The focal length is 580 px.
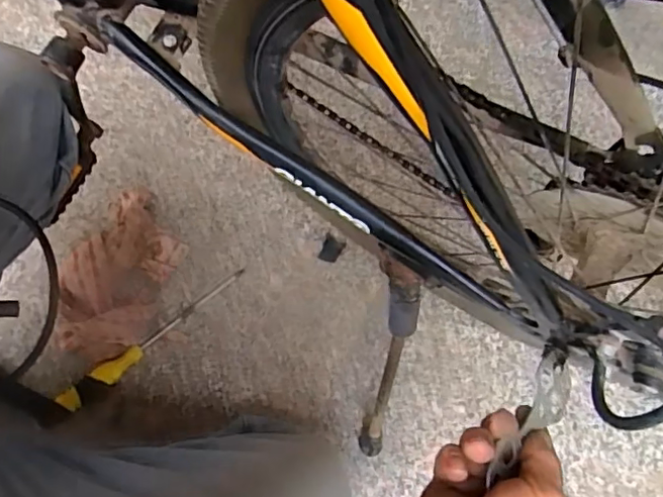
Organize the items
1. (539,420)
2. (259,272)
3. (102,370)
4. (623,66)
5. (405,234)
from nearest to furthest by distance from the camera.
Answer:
1. (623,66)
2. (539,420)
3. (405,234)
4. (102,370)
5. (259,272)

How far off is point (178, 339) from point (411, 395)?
0.910 ft

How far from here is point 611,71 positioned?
31.9cm

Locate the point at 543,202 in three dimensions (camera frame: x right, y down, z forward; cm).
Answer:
(14.9, -3.2, 40.8)

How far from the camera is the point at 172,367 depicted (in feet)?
2.160

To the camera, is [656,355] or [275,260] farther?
[275,260]

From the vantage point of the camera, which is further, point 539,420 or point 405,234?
point 405,234

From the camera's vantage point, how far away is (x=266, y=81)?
0.415 m

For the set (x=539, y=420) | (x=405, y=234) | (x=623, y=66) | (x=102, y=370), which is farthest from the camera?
(x=102, y=370)

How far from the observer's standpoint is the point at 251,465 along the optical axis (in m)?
0.507

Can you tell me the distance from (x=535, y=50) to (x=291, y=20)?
615 millimetres

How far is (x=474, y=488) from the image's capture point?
1.125ft

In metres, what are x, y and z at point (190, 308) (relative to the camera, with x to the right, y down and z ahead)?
(-0.166, 0.071, 0.682)

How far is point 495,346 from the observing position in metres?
0.696

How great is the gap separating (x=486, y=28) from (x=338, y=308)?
459 mm

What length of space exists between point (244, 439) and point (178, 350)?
166 mm

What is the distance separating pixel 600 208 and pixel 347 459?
0.409 meters

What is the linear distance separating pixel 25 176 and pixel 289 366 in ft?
1.116

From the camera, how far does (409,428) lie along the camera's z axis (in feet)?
2.166

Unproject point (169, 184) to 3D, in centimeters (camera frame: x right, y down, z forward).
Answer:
(-20.2, -8.0, 72.1)

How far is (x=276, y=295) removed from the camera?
0.693m

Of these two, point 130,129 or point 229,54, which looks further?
point 130,129

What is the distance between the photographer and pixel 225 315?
68.2 centimetres
